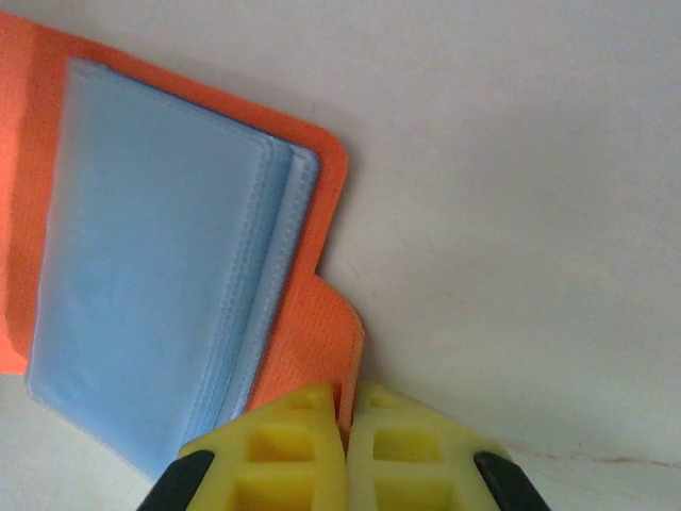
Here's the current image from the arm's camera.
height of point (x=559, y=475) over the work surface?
0 mm
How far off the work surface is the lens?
85 mm
